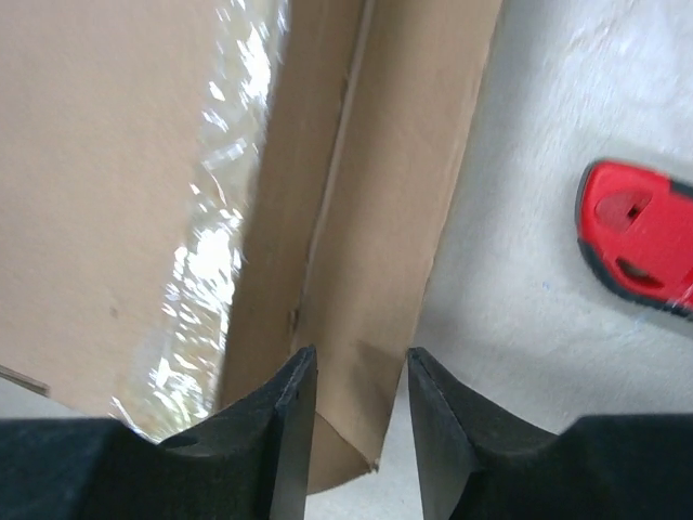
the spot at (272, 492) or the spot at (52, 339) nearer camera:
spot at (272, 492)
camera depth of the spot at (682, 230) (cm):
13.2
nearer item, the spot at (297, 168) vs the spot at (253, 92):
spot at (253, 92)
